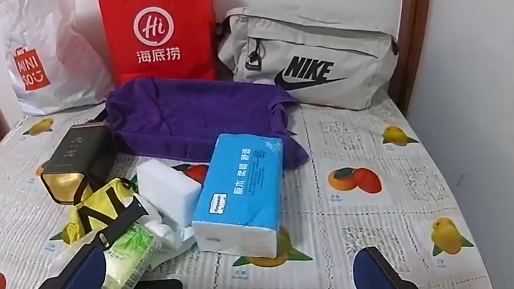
Question: How wide does the hand have to open to take the blue tissue pack seen at (x=235, y=218), in cm?
Answer: Approximately 8.4 cm

Question: Tell me which of the blue tissue pack seen at (x=235, y=218) and the red paper bag seen at (x=159, y=17) sits nearer to the lens.
Answer: The blue tissue pack

Question: Give me the range from the camera to the grey Nike pouch seen at (x=327, y=62). Answer in cm.
Answer: Approximately 51.2 cm

